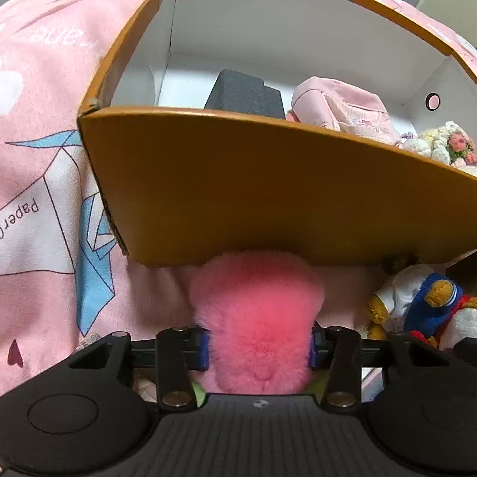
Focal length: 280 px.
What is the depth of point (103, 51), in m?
0.138
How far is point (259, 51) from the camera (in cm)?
22.6
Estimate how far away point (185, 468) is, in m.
0.039
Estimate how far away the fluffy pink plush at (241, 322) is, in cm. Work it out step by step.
Actual size ≈ 4.9 cm
Edge pixels: (197, 322), (313, 322)
Size in the image = 313 − 197 = 116 px
Depth = focal length × actual size ÷ size in the image = 280 × 4.9 ÷ 116 = 11.8 cm
